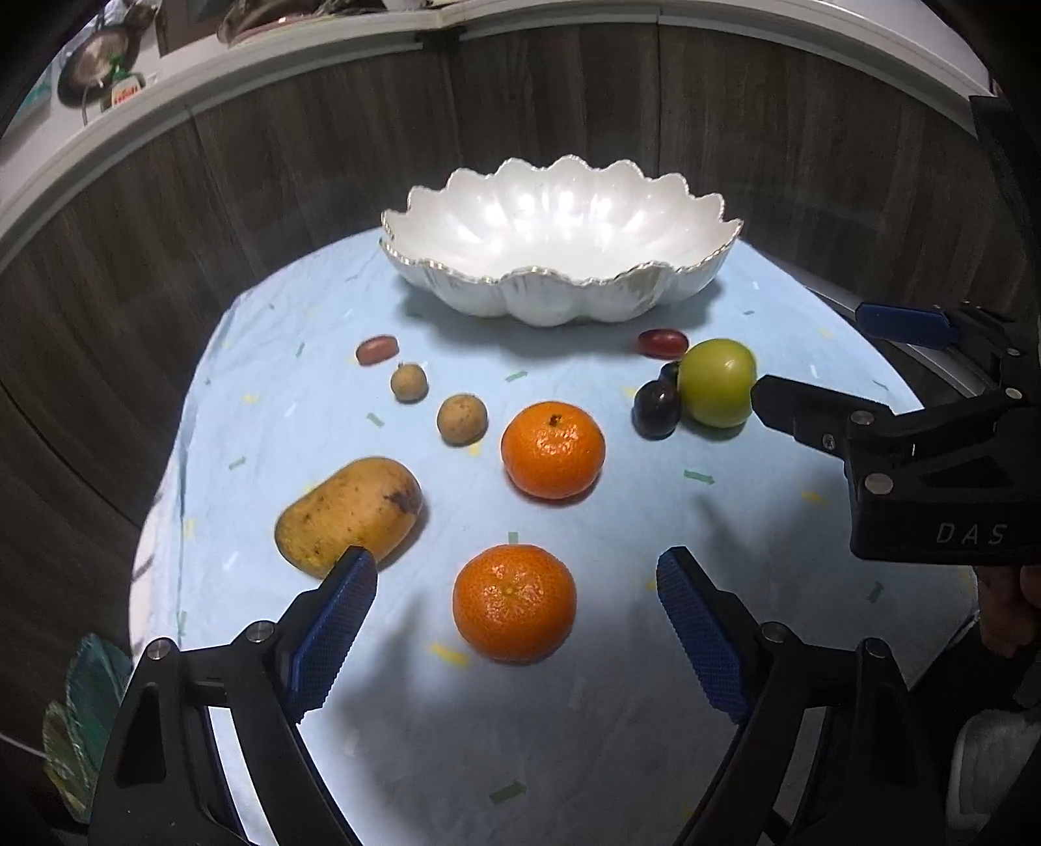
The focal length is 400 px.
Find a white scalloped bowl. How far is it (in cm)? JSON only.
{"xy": [561, 242], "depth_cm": 34.7}
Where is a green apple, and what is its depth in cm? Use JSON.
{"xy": [717, 371], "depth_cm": 17.7}
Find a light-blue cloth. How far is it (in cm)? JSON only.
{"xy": [612, 738], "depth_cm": 11.6}
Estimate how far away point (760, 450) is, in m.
0.189
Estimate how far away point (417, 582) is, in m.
0.166
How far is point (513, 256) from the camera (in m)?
0.333
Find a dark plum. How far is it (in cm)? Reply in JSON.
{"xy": [656, 403], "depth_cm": 19.4}
